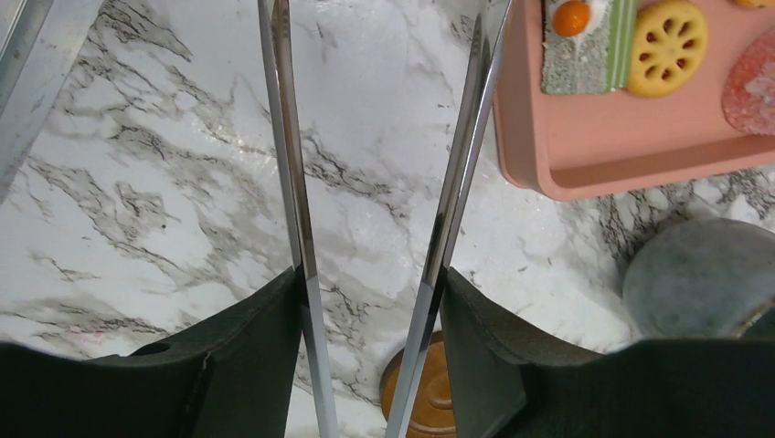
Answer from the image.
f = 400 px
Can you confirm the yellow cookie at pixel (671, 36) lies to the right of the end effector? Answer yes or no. yes
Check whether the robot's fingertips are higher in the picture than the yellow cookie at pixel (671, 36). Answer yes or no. no
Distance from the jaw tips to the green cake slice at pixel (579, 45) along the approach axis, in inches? around 3 in
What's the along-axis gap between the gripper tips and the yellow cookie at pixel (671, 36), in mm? around 108 mm
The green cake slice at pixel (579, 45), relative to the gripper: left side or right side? right
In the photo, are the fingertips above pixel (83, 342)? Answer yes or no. yes
